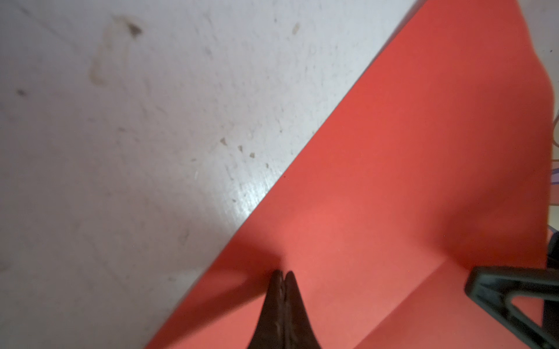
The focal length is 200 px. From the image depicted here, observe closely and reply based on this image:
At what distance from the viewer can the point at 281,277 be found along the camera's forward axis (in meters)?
0.088

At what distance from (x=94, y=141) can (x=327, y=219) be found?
9.1 cm

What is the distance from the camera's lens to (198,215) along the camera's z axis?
69mm

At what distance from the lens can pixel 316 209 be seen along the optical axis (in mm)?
94

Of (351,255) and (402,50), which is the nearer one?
(402,50)

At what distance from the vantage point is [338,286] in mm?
114

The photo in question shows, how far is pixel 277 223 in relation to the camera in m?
0.087

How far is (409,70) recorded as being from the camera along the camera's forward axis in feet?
0.296

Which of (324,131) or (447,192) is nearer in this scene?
(324,131)

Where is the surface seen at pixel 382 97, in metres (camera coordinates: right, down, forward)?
(0.047, -0.032, 0.089)

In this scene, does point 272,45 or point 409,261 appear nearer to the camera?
point 272,45

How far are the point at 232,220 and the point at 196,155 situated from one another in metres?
0.027

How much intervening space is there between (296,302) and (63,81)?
0.090 metres

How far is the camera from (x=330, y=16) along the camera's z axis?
71mm

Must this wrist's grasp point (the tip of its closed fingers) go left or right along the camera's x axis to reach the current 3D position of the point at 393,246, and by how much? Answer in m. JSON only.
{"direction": "right", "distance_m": 0.066}

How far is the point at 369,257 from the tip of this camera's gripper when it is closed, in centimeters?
5.4

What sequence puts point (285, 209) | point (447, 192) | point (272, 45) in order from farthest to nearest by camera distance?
point (447, 192), point (285, 209), point (272, 45)

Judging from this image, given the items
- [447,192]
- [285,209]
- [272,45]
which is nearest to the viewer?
[272,45]

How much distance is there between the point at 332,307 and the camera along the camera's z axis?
11.7 cm

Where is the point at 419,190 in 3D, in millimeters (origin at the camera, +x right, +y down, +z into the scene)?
(77, 10, 108)

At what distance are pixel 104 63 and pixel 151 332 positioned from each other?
0.085m

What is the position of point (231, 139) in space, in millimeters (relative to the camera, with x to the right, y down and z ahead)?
(-17, -10, 67)

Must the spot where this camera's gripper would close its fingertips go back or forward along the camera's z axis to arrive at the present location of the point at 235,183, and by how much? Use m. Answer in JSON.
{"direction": "back", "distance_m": 0.023}

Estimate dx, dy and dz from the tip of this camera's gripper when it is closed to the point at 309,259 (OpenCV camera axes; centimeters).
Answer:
(1.5, -0.7, 0.7)

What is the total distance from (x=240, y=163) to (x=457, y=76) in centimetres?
11.4

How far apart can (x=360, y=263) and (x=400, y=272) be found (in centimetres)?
2.9

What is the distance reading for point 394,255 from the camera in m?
0.116
